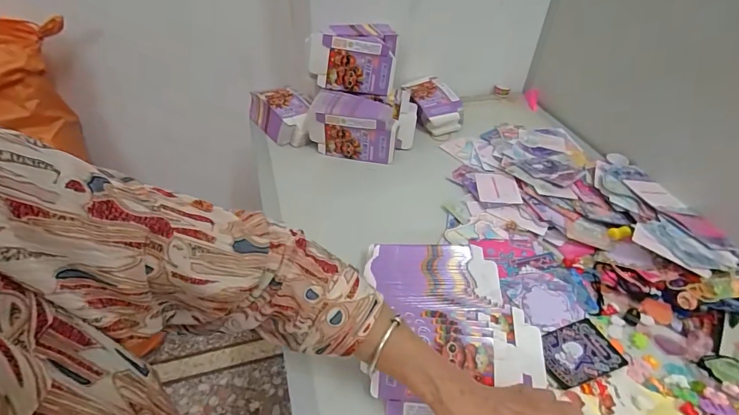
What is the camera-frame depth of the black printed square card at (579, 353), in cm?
43.8
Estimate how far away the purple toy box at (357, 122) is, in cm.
70.3
